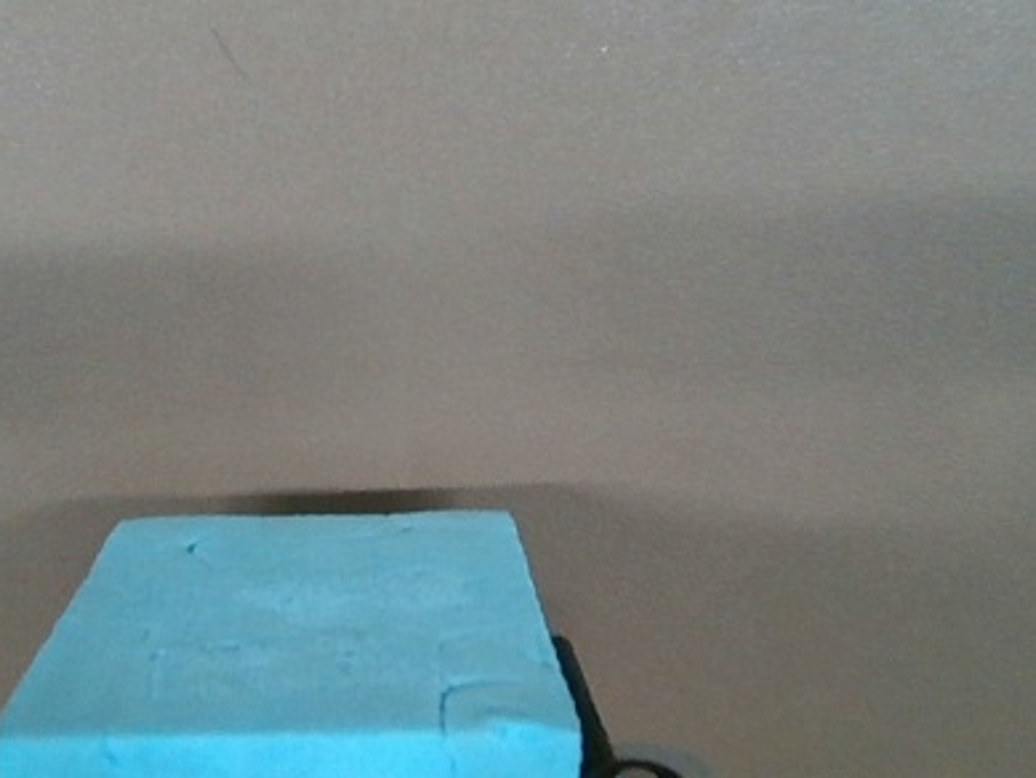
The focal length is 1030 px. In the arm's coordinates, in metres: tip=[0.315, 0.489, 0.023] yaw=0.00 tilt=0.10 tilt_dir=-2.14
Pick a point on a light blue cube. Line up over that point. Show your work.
Light blue cube: at (283, 742)
Where the gripper would land: (331, 598)
Offset right in the picture ≈ 0.003 m
Offset up in the picture ≈ 0.026 m, after correcting for the viewing angle (in raw pixels, the point is below the landing spot)
Picture right, in the arm's axes = (cos(yaw), sin(yaw)) = (cos(0.00), sin(0.00)) = (1.000, 0.000)
Picture up, in the arm's axes = (-sin(yaw), cos(yaw)) = (0.000, 1.000)
Move = offset right × picture right + offset up × picture up = 0.003 × (1.000, 0.000) + 0.026 × (0.000, 1.000) = (0.003, 0.026) m
Goal = tip + move = (0.315, 0.489) + (0.003, 0.026) = (0.318, 0.515) m
Length of the move = √(0.003² + 0.026²) = 0.026 m
Already lined up (within 0.02 m)? 0.026 ≥ 0.02, so no
